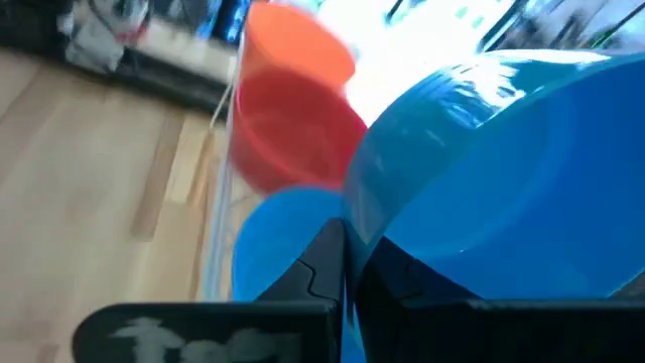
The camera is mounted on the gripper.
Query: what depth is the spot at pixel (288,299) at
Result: 0.06 m
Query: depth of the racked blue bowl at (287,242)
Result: 0.20 m
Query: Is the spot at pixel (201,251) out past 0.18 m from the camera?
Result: yep
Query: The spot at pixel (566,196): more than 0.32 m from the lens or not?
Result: nope
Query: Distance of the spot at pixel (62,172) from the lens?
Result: 0.33 m
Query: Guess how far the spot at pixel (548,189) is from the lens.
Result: 0.14 m
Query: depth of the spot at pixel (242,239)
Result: 0.17 m
